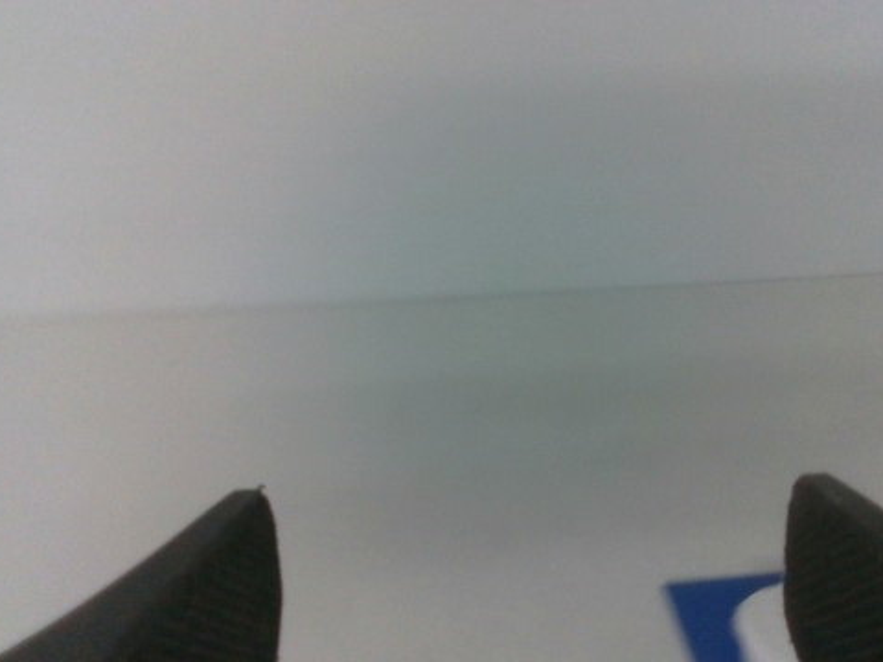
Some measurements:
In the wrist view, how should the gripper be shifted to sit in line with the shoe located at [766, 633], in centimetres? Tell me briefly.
Approximately 11.3 cm right and 19.5 cm down.
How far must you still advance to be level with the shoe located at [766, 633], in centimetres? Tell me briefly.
19.7 cm more.
